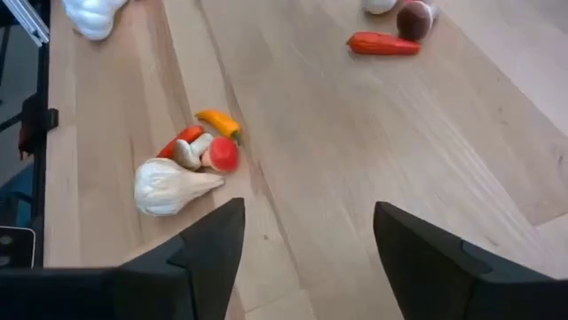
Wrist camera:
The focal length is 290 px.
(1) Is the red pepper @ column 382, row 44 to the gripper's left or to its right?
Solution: Hmm, right.
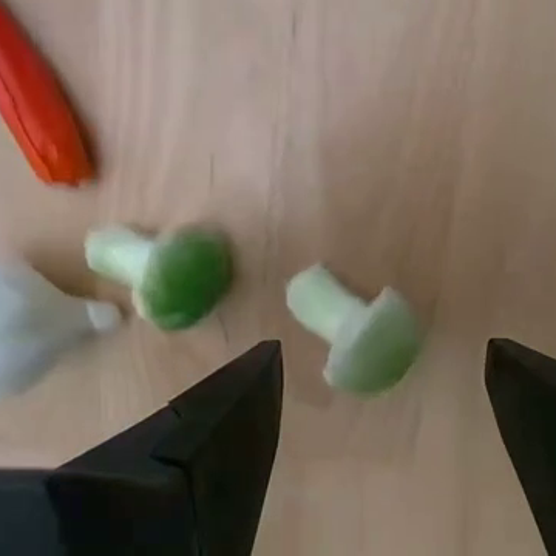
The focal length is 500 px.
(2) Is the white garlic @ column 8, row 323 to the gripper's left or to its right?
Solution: Hmm, left.
